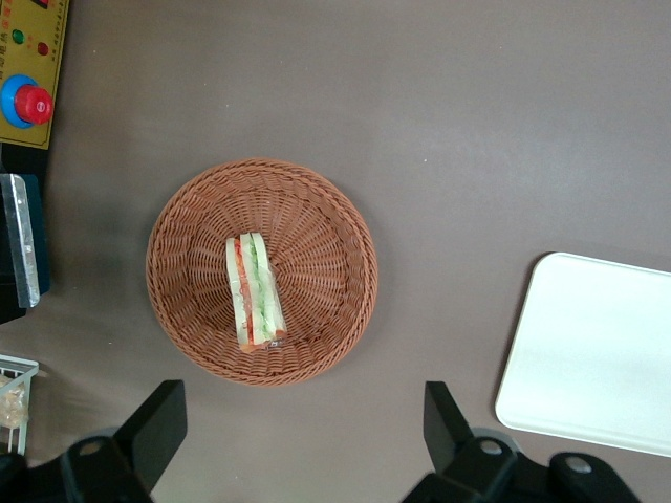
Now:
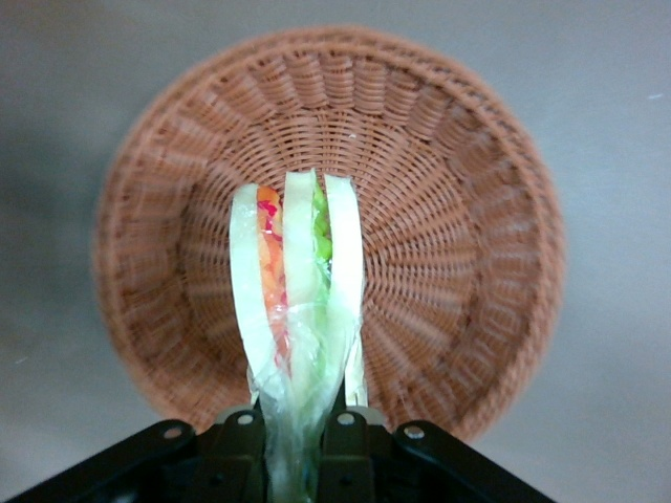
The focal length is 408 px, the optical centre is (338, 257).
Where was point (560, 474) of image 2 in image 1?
[422, 375]
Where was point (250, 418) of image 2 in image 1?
on the gripper
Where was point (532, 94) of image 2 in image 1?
[362, 167]
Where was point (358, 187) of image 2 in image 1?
[276, 227]
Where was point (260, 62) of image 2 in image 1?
[215, 177]
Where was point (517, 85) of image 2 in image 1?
[353, 163]
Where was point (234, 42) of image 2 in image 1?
[204, 161]
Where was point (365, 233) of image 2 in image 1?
[283, 249]
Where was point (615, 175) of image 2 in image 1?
[416, 202]
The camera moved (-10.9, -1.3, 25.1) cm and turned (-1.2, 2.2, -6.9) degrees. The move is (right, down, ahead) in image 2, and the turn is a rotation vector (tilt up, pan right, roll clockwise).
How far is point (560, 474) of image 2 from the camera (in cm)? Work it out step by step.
Match in image 1: (422, 375)
Lens distortion: small
Without the rotation = (422, 375) rotated by (1.2, -2.2, 6.9) degrees = (391, 373)
Shift in x = 391 − 560 = -169 px
Pixels from centre = 391 − 338 = 53 px
Depth = (focal length × move right − pixels from centre × move ahead) ÷ shift = (408 × (-10.9) − 53 × 25.1) ÷ (-169) = (-4447.2 − 1330.3) ÷ (-169) = -5777.5 ÷ (-169) = 34.2 cm
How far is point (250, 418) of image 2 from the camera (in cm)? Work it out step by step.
Match in image 1: it moves with the camera, so can't triangulate
Estimated depth ≈ 11.7 cm
